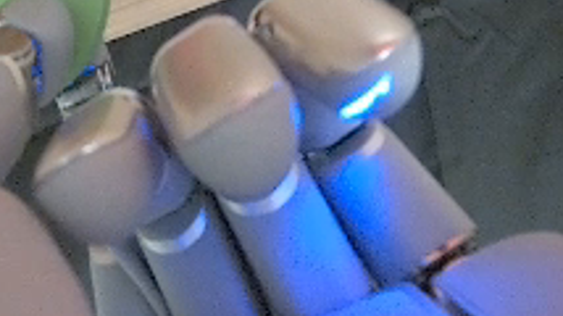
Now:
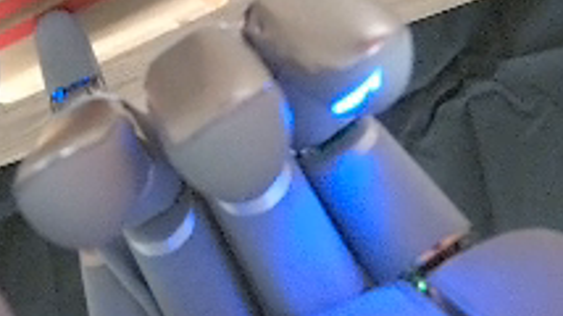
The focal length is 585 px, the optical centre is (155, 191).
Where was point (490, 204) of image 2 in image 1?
[435, 128]
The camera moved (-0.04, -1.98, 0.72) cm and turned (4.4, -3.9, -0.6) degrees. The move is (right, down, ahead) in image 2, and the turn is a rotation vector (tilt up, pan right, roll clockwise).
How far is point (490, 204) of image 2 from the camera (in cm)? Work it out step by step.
Match in image 1: (435, 128)
Lens distortion: small, but non-square pixels can throw off triangulation
Depth by eye ≈ 47.1 cm
